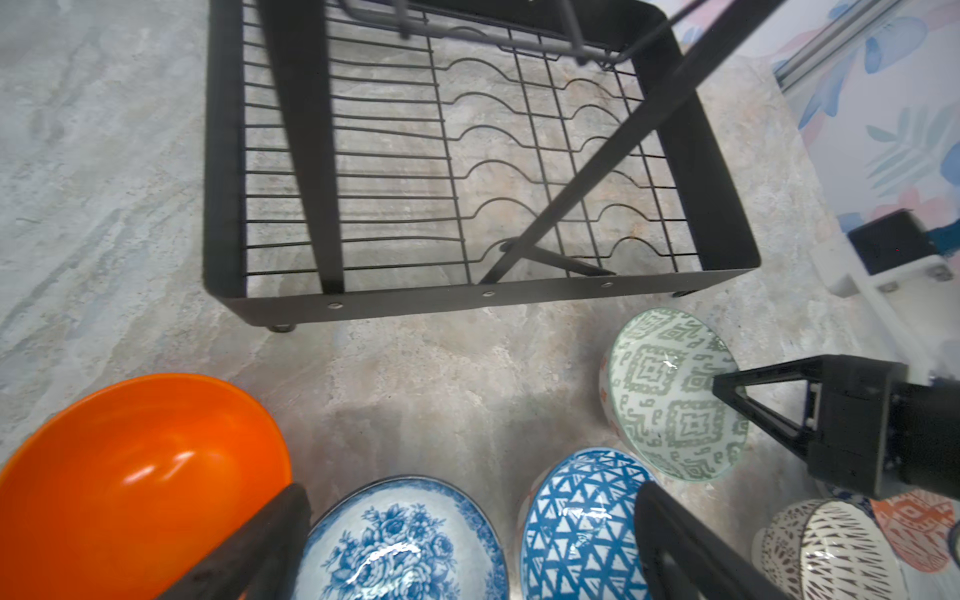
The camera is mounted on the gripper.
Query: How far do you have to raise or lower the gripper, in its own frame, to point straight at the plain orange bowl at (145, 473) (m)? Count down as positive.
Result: 0.064
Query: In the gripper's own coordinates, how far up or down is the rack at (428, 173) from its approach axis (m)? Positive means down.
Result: -0.054
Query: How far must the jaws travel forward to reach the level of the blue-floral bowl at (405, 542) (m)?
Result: 0.068
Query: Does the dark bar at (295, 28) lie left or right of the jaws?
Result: left
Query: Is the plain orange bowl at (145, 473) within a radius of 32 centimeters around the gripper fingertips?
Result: Yep
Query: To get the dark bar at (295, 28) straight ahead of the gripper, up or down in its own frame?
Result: up
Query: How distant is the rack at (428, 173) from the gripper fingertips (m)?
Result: 0.265
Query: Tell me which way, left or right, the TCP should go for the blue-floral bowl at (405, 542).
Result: left
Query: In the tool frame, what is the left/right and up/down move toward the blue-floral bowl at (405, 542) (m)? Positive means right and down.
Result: [-0.041, 0.132]
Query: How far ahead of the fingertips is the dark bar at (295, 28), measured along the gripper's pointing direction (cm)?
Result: 1.6
